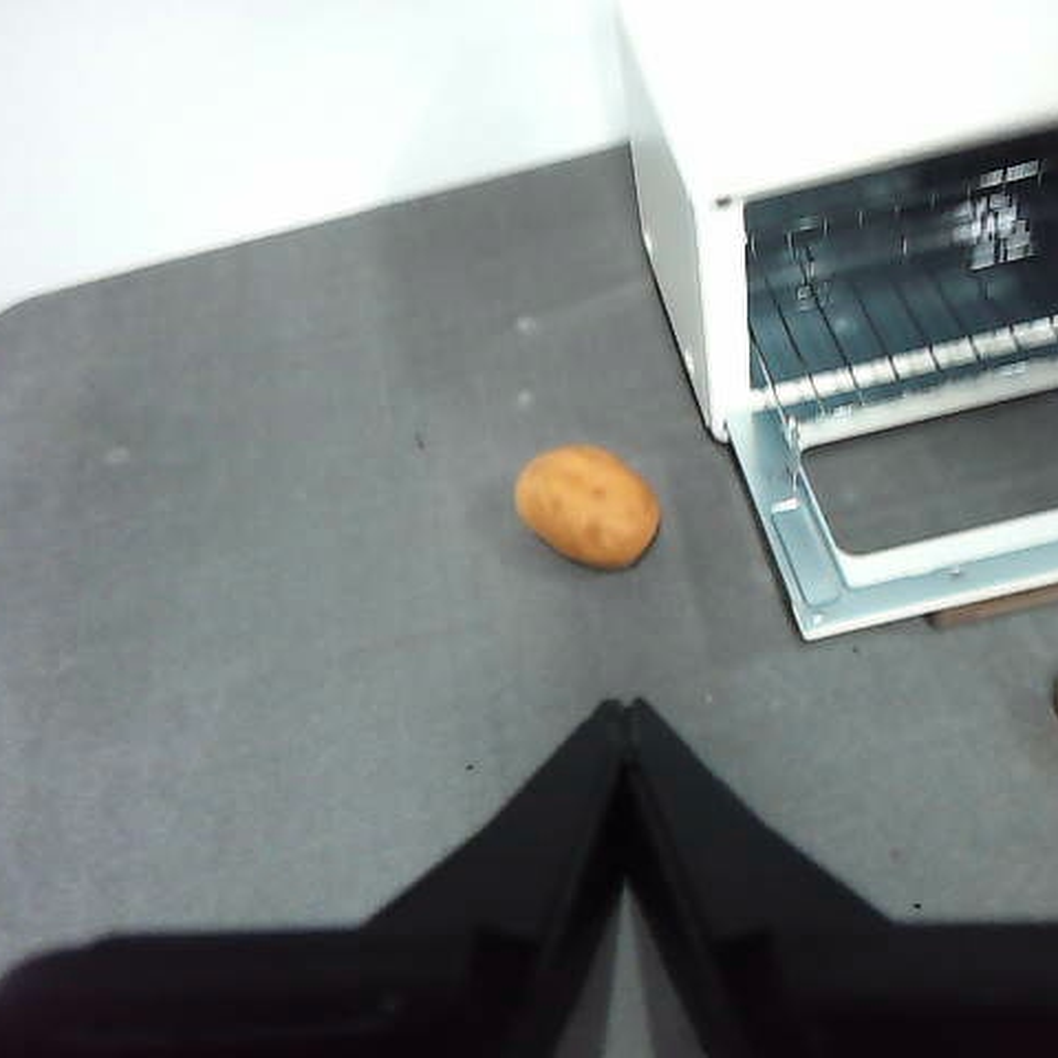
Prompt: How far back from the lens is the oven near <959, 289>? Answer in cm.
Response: Around 64.9cm

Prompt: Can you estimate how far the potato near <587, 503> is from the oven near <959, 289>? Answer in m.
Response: Around 0.290m

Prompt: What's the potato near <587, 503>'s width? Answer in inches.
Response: Around 3.4in

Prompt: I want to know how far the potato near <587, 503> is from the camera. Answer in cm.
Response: Around 56.1cm

